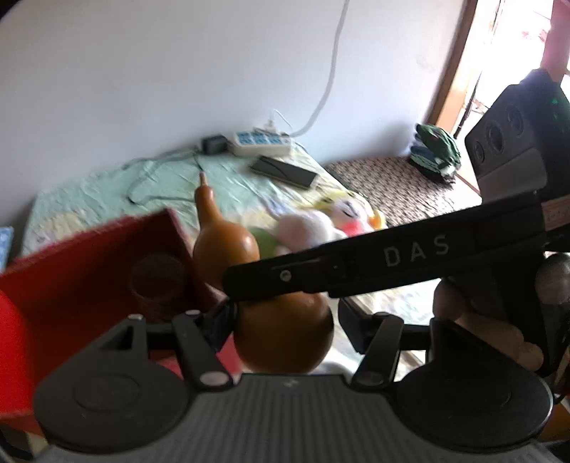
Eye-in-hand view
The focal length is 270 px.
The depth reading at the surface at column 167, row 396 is 5.0 cm.
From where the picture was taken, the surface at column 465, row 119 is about 131.6 cm away.
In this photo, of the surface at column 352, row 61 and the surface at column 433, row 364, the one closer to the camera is the surface at column 433, row 364.
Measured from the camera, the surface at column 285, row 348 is 10.5 cm away.
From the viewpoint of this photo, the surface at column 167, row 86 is 51.8 cm away.
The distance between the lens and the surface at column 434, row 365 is 6.1 cm.
